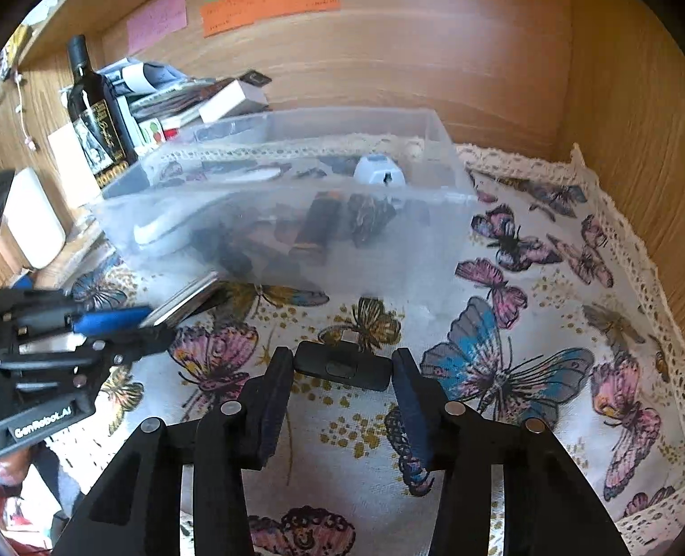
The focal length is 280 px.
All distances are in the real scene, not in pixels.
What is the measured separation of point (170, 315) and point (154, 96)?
323mm

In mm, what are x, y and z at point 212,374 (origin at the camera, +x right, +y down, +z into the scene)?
(-68, 50, 127)

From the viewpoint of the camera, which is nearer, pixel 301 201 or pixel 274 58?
pixel 301 201

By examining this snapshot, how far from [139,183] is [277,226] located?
17.4 cm

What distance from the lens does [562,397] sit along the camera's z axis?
0.282ft

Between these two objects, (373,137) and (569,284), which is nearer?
(569,284)

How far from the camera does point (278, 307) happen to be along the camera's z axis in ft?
0.509

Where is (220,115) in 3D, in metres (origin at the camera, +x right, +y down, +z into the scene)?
(-0.158, -0.214, 0.291)

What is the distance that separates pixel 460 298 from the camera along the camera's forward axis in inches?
6.01

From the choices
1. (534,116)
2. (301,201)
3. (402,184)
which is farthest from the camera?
(534,116)

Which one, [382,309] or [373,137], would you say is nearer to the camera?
[382,309]

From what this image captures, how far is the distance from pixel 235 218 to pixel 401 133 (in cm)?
17.4

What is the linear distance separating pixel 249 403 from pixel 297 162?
0.275m

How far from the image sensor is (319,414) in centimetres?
11.3

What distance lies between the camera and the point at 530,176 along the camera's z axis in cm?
25.2

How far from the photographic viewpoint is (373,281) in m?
0.148

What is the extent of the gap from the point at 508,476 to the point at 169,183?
393mm

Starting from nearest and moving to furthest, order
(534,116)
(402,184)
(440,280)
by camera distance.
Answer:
(440,280) < (402,184) < (534,116)

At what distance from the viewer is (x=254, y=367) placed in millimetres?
130

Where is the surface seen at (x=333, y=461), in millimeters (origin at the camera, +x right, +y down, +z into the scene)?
(-4, 76, 97)

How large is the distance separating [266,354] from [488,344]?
0.385 ft

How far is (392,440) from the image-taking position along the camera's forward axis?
4.03 inches

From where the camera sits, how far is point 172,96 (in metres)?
0.243
